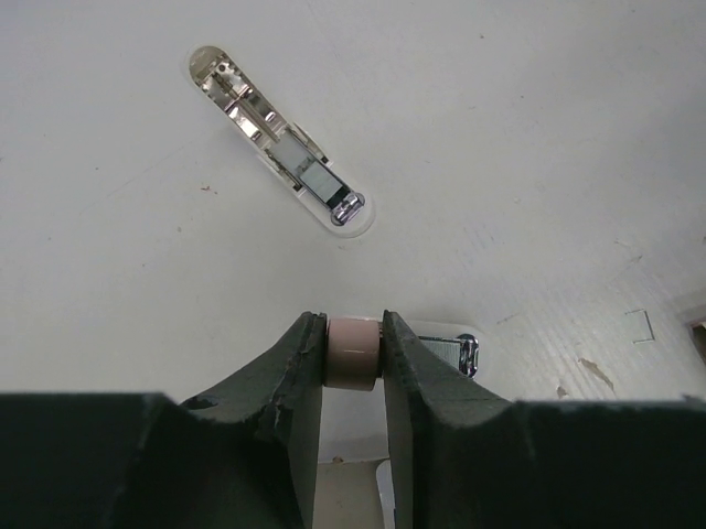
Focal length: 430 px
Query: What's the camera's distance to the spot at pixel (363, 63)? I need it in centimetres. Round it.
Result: 24 centimetres
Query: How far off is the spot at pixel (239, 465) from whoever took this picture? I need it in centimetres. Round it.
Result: 5 centimetres
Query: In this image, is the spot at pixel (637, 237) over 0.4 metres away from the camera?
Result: no
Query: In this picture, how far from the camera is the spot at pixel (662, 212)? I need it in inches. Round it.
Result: 7 inches
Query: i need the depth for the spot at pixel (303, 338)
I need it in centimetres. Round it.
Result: 11 centimetres
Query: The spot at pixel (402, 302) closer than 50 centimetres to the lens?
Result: yes
